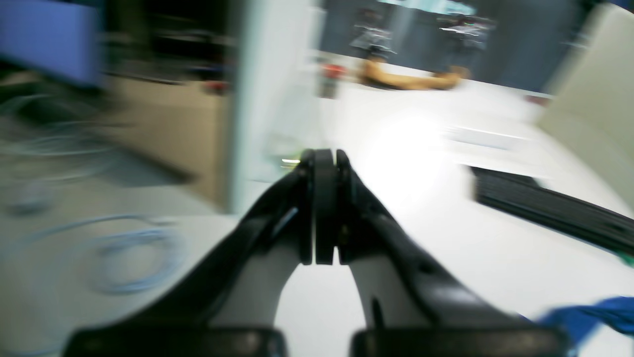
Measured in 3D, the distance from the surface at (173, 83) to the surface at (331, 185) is 84 cm.
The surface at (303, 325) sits 34 cm from the camera.
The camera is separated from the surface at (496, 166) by 70 cm.
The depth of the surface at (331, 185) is 10 cm.
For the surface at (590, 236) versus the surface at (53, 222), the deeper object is the surface at (590, 236).
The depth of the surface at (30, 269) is 32 cm.
